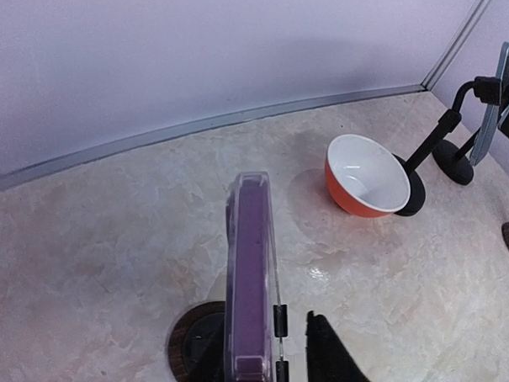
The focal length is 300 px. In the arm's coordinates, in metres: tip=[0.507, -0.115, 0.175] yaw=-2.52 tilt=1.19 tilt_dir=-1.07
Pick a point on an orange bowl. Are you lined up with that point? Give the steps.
Orange bowl: at (367, 182)
Spot straight below the gripper: (216, 364)
Gap right in the picture: about 0.180 m
Gap up in the picture: about 0.225 m
Picture right, in the arm's axes = (cos(yaw), sin(yaw)) = (cos(-2.52), sin(-2.52)) = (-0.813, -0.582)
Picture up, in the arm's axes = (-sin(yaw), cos(yaw)) = (0.582, -0.813)
Move = gap right * picture right + gap up * picture up = 0.180 * (-0.813, -0.582) + 0.225 * (0.582, -0.813) = (-0.015, -0.288) m
Goal = tip + move = (0.507, -0.115) + (-0.015, -0.288) = (0.492, -0.403) m
Distance to move = sqrt((-0.015)^2 + (-0.288)^2) = 0.288 m
Lined up (within 0.02 m)? 0.288 >= 0.02, so no
